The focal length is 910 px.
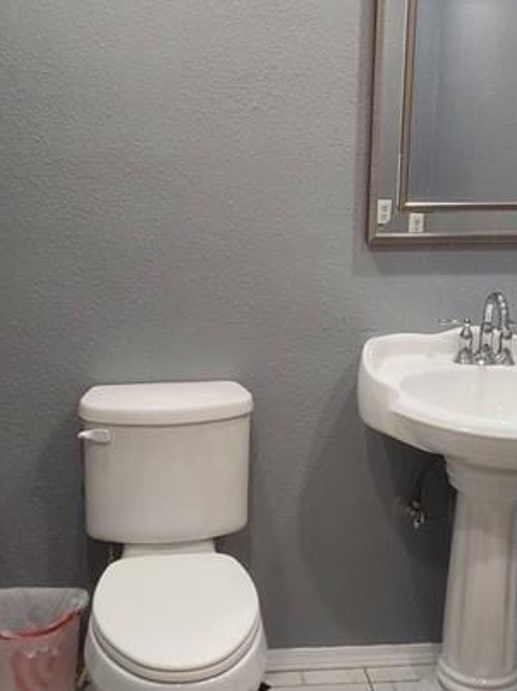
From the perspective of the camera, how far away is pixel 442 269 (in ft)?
7.37

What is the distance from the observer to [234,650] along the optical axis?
67.2 inches

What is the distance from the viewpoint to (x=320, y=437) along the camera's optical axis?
2.32 m

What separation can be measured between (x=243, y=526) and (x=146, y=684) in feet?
1.98

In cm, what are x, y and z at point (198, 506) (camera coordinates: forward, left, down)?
(213, 14, 37)

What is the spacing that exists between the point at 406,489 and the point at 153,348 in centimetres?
74

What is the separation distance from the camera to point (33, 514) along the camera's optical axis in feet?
7.51

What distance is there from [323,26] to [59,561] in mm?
1455

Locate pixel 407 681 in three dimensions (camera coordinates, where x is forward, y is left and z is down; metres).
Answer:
(2.41, -0.39, 0.87)

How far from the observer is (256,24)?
207cm

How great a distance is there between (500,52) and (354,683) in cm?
161

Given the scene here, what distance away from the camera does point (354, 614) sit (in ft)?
8.02

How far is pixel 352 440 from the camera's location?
233 centimetres

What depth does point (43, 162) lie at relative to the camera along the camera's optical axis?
210 cm

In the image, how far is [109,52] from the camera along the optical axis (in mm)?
2051

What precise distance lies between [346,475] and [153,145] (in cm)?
95

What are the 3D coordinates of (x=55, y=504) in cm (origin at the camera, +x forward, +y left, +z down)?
(229, 50, 39)

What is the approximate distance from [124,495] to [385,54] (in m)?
1.18
